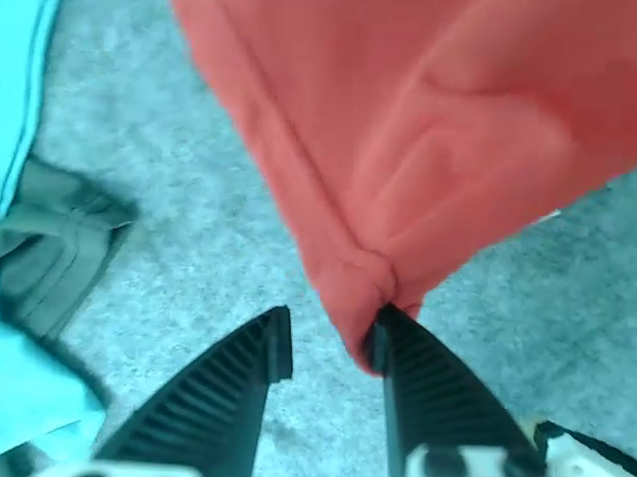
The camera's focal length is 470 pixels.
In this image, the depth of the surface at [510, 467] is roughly 72 mm.
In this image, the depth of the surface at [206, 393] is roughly 96 mm.
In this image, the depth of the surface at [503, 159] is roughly 146 mm.
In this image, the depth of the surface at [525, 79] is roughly 148 mm.
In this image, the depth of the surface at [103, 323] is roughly 223 mm.
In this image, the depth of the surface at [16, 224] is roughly 191 mm.
